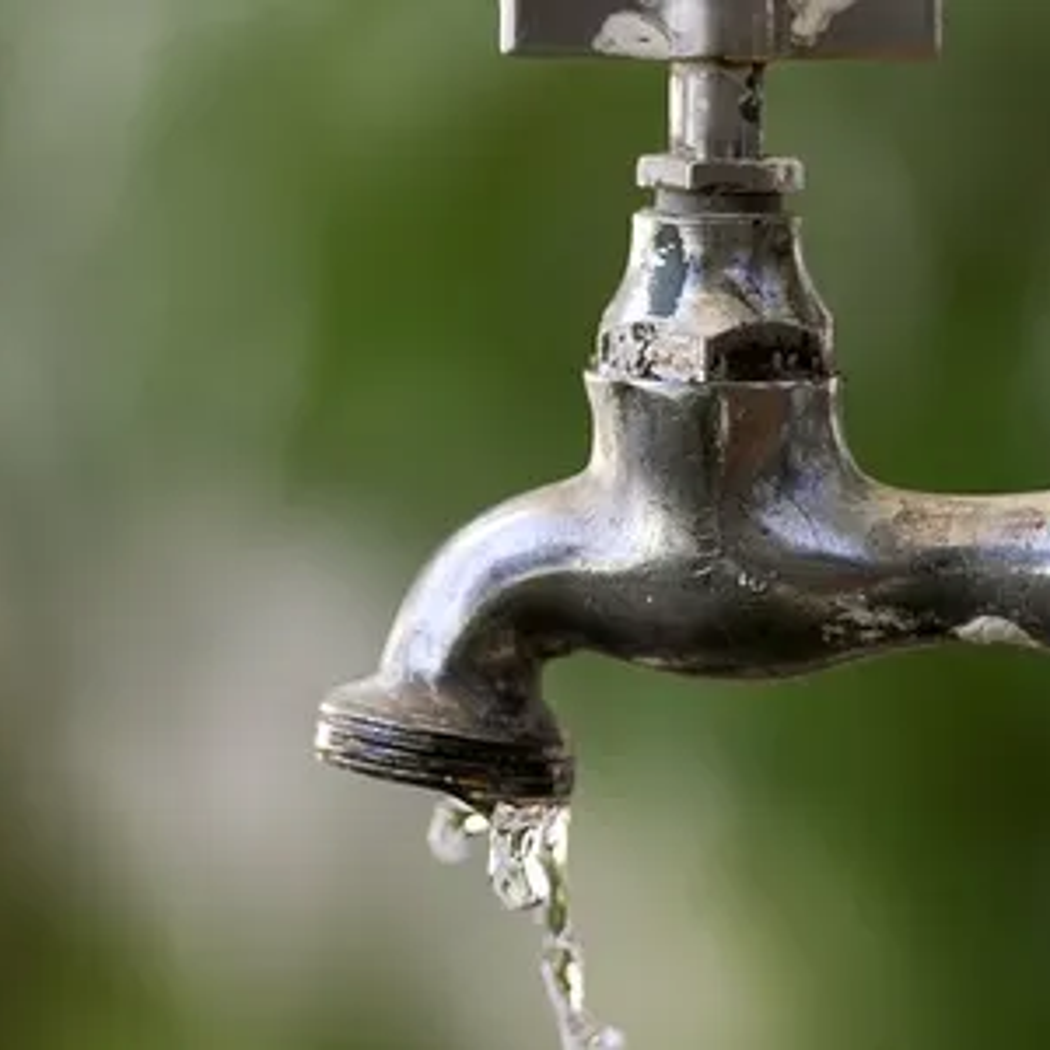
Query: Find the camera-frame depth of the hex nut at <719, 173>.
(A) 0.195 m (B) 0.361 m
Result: B
